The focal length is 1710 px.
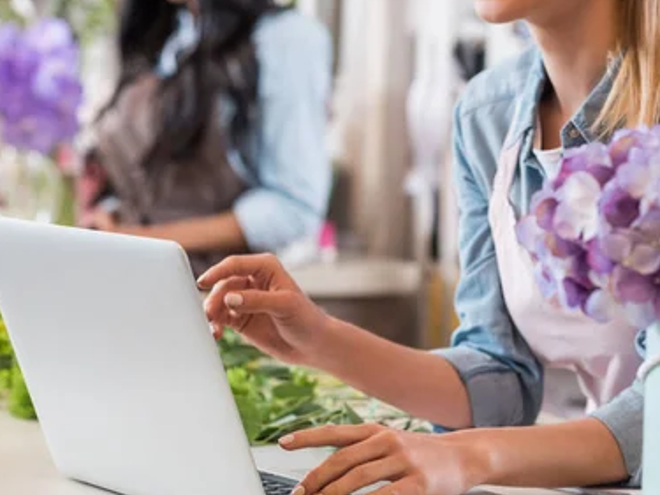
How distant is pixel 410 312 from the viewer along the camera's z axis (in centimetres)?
438

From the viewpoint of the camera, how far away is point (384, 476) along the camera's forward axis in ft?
4.23

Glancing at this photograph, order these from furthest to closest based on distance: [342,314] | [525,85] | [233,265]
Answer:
[342,314] > [525,85] > [233,265]

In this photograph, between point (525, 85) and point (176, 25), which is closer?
point (525, 85)

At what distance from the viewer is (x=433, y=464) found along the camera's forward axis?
51.9 inches

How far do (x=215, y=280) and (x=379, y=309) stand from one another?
2.94 m

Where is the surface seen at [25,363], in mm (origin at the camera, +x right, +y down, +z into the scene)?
(-259, 99, 1454)

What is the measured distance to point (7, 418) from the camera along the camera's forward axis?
5.82ft

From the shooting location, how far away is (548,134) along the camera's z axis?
1.73m

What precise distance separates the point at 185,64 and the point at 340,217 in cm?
150

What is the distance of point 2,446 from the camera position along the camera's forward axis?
161cm

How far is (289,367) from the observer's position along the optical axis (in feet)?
6.58

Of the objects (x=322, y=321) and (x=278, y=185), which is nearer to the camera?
(x=322, y=321)

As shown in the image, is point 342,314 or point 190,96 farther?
point 342,314

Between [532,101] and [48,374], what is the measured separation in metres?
0.59

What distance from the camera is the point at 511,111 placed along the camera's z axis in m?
1.77

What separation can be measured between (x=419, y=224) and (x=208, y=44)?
1266 millimetres

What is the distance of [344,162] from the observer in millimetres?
4714

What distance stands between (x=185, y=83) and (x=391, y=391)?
1.71 meters

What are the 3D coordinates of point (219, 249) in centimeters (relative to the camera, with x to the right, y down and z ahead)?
(-22, 0, 332)

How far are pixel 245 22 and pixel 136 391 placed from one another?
2086 mm

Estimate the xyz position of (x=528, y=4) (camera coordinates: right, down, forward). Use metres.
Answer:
(0.19, -0.23, 1.59)

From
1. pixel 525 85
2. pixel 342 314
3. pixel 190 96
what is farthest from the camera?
pixel 342 314
